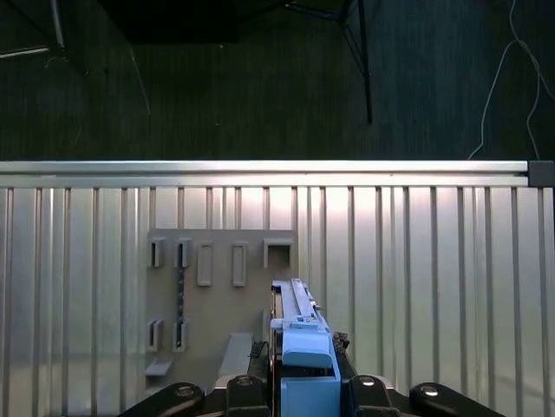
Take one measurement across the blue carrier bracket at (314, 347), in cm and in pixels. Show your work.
Real size ≈ 1.9 cm
Edges: (282, 351), (332, 346)
Apparent size = √((332 - 282)² + (351 - 346)²) = 50 px
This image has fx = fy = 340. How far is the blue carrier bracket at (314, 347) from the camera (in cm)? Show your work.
Depth = focal length × real size / apparent size = 340 × 1.9 / 50 = 12.9 cm
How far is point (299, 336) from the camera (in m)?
0.129
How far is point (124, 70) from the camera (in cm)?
130.9
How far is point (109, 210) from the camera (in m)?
0.475
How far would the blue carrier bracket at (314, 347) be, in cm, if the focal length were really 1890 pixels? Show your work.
Depth = focal length × real size / apparent size = 1890 × 1.9 / 50 = 71.8 cm
